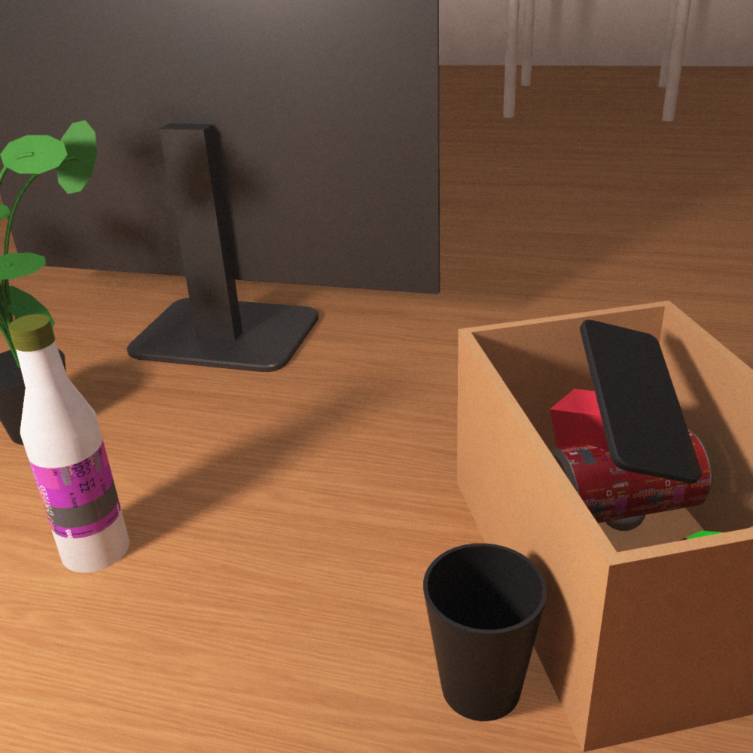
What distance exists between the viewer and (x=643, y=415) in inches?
24.55

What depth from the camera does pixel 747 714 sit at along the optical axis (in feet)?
1.857

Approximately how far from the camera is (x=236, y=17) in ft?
2.857

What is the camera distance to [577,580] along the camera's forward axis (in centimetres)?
51.3

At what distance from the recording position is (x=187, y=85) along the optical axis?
0.924 meters

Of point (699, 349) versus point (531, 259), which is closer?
point (699, 349)

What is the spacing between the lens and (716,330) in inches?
41.10

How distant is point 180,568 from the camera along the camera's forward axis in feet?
2.349

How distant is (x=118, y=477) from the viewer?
0.832 metres

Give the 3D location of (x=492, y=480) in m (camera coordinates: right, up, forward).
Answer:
(0.096, -0.086, 0.674)

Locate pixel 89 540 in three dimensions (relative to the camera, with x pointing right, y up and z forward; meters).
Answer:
(-0.246, -0.141, 0.700)

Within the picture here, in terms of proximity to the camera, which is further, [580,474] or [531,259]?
[531,259]

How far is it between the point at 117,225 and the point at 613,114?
1420 millimetres

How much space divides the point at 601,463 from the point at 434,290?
383 mm

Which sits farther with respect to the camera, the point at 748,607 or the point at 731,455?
the point at 731,455

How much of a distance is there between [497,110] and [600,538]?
181.7 cm

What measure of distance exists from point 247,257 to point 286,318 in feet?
0.389
